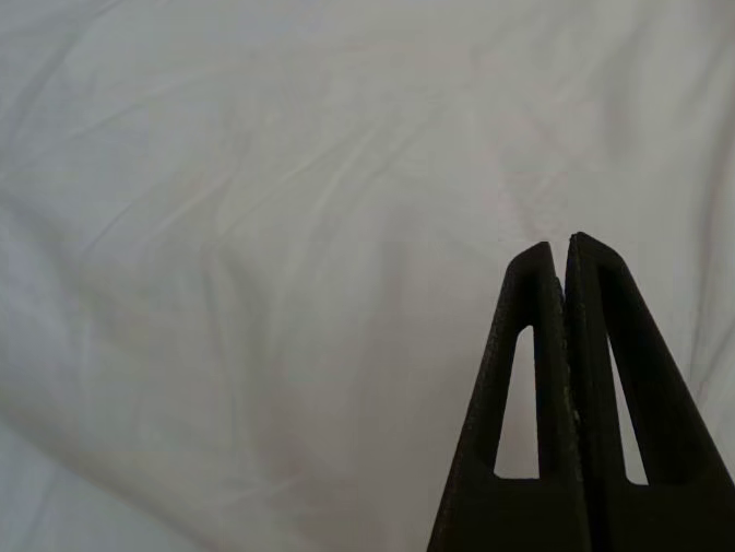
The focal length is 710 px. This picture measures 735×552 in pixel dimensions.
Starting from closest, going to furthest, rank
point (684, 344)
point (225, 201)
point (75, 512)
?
point (684, 344)
point (225, 201)
point (75, 512)

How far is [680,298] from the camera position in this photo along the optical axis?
0.18m

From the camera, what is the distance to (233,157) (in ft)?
0.82

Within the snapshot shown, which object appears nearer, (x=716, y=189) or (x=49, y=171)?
(x=716, y=189)

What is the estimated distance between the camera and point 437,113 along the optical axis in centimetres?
22.7

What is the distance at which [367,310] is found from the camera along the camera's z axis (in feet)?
0.69

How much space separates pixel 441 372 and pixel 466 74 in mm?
100

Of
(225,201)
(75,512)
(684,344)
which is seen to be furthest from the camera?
(75,512)

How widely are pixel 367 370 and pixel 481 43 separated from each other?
0.12m

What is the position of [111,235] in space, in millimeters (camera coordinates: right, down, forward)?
(-86, -14, 266)

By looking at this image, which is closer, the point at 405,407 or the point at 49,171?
the point at 405,407

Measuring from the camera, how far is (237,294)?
0.779 ft

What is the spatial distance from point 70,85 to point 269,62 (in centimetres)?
8.4

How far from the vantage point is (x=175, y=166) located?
0.852 feet

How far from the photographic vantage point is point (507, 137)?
21.0 centimetres

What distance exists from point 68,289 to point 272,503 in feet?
0.35

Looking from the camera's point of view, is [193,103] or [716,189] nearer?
[716,189]

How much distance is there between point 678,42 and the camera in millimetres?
207

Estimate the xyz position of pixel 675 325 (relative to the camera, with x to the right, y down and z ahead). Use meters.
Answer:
(0.080, 0.013, 0.175)

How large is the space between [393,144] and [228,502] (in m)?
0.14

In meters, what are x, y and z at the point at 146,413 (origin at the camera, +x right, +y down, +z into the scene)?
(-0.075, 0.048, 0.265)

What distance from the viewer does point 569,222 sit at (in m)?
0.19

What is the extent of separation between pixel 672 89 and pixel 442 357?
0.10 metres
